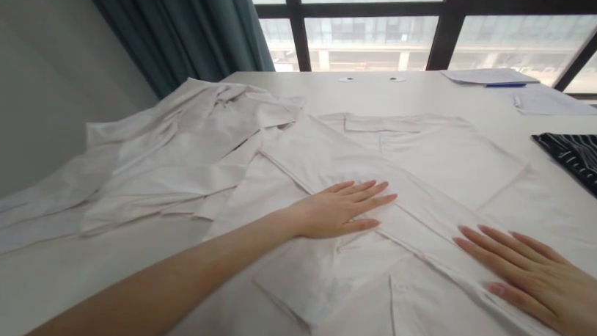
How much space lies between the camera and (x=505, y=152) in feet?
1.234

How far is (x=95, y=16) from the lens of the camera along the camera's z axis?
108.5cm

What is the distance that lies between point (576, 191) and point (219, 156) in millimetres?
600

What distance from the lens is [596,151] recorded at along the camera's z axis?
12.61 inches

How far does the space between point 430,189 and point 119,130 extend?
62.2 cm

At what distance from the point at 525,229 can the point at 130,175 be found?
581 millimetres

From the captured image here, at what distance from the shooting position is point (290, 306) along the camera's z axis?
0.814 feet

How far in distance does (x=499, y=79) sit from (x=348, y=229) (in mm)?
947

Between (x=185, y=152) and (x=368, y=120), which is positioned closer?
(x=185, y=152)

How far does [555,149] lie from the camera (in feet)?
1.173

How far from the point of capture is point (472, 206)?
301 millimetres

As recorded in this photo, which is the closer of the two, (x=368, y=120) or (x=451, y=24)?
(x=368, y=120)

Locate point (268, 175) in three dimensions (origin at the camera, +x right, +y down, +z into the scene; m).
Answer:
(-0.045, 0.015, 0.401)

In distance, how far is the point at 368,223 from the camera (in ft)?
0.987

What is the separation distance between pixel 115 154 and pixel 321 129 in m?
0.385

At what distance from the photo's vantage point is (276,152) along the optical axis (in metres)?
0.442

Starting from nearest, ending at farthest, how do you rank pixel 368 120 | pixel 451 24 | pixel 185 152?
pixel 185 152
pixel 368 120
pixel 451 24

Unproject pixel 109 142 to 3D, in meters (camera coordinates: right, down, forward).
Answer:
(-0.347, -0.066, 0.518)

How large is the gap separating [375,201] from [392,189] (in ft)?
0.151

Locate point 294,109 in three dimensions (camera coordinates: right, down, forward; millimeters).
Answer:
(-5, -205, 613)

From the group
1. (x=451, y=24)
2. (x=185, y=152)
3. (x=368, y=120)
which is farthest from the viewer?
(x=451, y=24)

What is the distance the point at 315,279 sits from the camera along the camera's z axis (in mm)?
264
